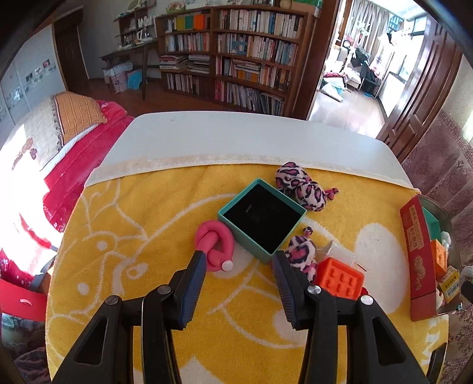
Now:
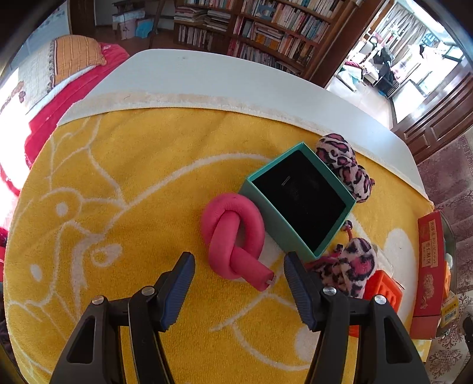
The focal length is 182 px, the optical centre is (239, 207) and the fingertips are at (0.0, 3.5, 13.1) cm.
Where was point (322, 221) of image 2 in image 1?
[279, 231]
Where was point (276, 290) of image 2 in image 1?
[251, 283]
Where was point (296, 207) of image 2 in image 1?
[258, 224]
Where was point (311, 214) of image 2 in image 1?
[269, 227]
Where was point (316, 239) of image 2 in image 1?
[274, 244]
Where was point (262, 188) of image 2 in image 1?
[231, 216]
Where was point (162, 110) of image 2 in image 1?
[162, 171]
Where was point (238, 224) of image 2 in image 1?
[216, 238]
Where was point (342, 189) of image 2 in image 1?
[294, 204]
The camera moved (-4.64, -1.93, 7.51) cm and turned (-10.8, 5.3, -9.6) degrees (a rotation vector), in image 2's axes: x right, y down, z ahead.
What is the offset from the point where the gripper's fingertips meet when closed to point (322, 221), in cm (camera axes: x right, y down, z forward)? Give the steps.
In image 1: (279, 231)
Lens distortion: too large to triangulate
Depth ≈ 14.5 cm
Right of the camera ≈ 7.2 cm
Down from the camera ≈ 1.2 cm
From the fingertips = (right, down, depth) − fingertips = (7.2, 1.2, 14.5) − (0.0, 3.5, 13.1) = (7.2, -2.3, 1.4) cm
If I closed now, would that point be between the fingertips? no
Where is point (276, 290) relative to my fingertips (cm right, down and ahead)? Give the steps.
In image 1: (251, 283)
Lens distortion: small
Without the rotation = (251, 283) rotated by (10.8, -5.3, 9.6) degrees = (225, 245)
Shift in x = 225 − 276 = -51 px
Pixels from centre = 225 − 239 = -14 px
Depth = (focal length × move right − pixels from centre × move ahead) ÷ shift = (182 × (-4.64) − (-14) × 7.51) ÷ (-51) = (-844.48 − (-105.14)) ÷ (-51) = -739.34 ÷ (-51) = 14.5 cm
Right of the camera ≈ 3.2 cm
Down from the camera ≈ 7.3 cm
From the fingertips = (right, down, depth) − fingertips = (3.2, 7.3, 14.5) − (0.0, 3.5, 13.1) = (3.2, 3.8, 1.4) cm
If I closed now, would that point be between the fingertips? no
